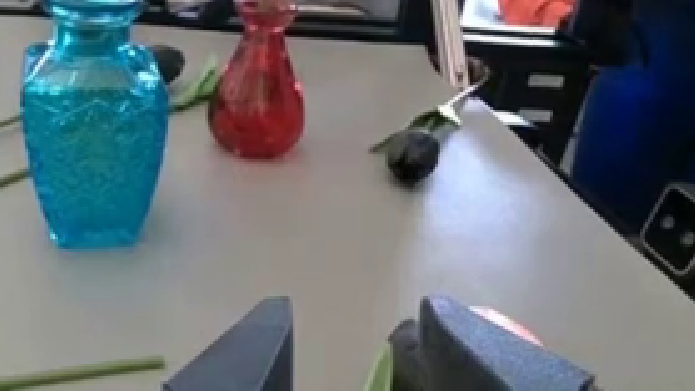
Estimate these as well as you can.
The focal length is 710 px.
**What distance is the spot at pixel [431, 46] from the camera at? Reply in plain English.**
Looks like 807 mm.

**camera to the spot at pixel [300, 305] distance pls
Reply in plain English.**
353 mm, roughly.

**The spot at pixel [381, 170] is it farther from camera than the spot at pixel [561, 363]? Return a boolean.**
True

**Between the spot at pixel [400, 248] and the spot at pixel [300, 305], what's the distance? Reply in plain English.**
Estimated: 86 mm.

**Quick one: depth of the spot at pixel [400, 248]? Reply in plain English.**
Looks like 415 mm.

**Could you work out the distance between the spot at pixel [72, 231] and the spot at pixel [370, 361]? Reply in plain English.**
~164 mm

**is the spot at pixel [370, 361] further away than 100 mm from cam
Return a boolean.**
True

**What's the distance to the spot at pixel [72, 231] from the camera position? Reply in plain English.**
350 mm.

